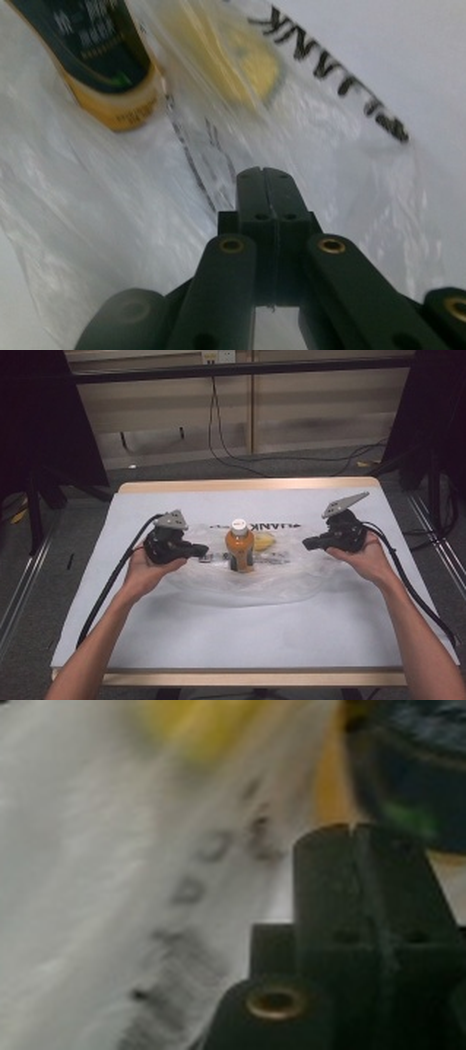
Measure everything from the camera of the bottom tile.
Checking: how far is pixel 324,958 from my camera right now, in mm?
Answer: 80 mm
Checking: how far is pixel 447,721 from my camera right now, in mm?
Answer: 132 mm
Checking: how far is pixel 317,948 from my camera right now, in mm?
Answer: 81 mm
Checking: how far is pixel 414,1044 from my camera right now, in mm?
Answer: 78 mm
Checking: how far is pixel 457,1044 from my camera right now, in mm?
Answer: 69 mm
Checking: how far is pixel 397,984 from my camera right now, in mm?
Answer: 78 mm
